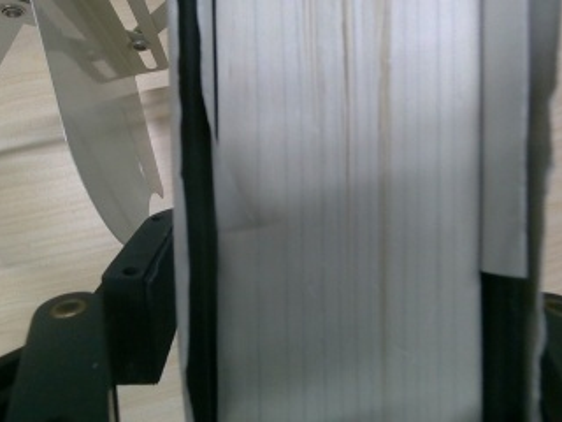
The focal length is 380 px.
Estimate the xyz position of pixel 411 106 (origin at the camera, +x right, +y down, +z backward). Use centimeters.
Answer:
(2.3, -1.8, -6.8)

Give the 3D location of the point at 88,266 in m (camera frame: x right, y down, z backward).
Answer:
(-0.123, 0.035, -0.235)

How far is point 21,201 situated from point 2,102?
0.064 metres

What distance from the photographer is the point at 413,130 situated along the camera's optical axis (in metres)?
0.069

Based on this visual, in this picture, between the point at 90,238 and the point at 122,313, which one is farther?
the point at 90,238

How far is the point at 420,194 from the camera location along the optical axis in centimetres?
7.0

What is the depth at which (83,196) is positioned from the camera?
236 mm

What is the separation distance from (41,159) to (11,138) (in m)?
0.023

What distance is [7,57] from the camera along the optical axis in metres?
0.231

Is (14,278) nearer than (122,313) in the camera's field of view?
No

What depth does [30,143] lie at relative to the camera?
231mm

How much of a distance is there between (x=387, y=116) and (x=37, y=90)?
24.9 centimetres

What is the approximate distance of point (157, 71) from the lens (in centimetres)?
23.0

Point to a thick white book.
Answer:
[346,196]

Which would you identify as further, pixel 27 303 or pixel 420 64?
pixel 27 303

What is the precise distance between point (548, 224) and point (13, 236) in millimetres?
369

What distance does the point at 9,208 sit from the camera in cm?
22.8

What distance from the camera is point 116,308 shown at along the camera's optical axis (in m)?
0.074
